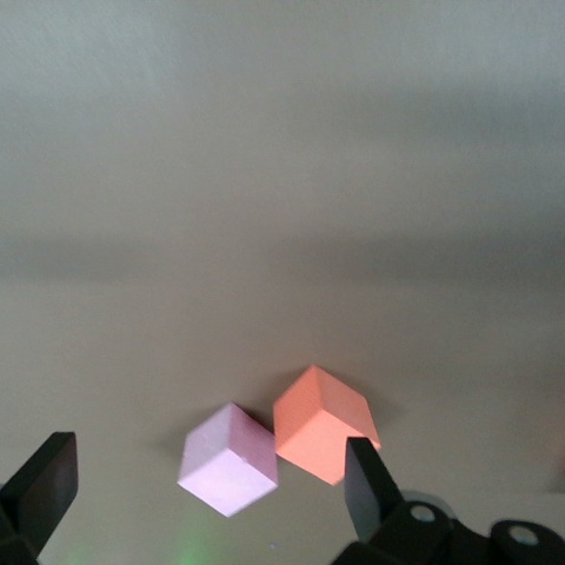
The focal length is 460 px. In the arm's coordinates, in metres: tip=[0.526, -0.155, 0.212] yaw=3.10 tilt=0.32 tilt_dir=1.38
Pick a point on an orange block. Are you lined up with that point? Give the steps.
Orange block: at (319, 412)
Spot straight below the gripper: (240, 256)
Offset right in the image ≈ 0.063 m
Offset up in the image ≈ -0.109 m
Image right, in the arm's axes = (cos(yaw), sin(yaw)) = (cos(3.10), sin(3.10)) = (-0.999, 0.042)
Image up, in the arm's axes = (-sin(yaw), cos(yaw)) = (-0.042, -0.999)
Move = offset right × image right + offset up × image up = 0.063 × (-0.999, 0.042) + (-0.109) × (-0.042, -0.999) = (-0.058, 0.112) m
New position = tip + move = (0.526, -0.155) + (-0.058, 0.112) = (0.468, -0.043) m
Distance to move = √((-0.058)² + 0.112²) = 0.126 m
Lined up (within 0.02 m)? 0.126 ≥ 0.02, so no
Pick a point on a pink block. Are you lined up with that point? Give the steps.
Pink block: at (230, 470)
Spot straight below the gripper: (240, 256)
Offset right in the image ≈ -0.009 m
Offset up in the image ≈ -0.174 m
Image right, in the arm's axes = (cos(yaw), sin(yaw)) = (cos(3.10), sin(3.10)) = (-0.999, 0.042)
Image up, in the arm's axes = (-sin(yaw), cos(yaw)) = (-0.042, -0.999)
Move = offset right × image right + offset up × image up = -0.009 × (-0.999, 0.042) + (-0.174) × (-0.042, -0.999) = (0.016, 0.173) m
New position = tip + move = (0.526, -0.155) + (0.016, 0.173) = (0.542, 0.018) m
Distance to move = √(0.016² + 0.173²) = 0.174 m
Lined up (within 0.02 m)? 0.174 ≥ 0.02, so no
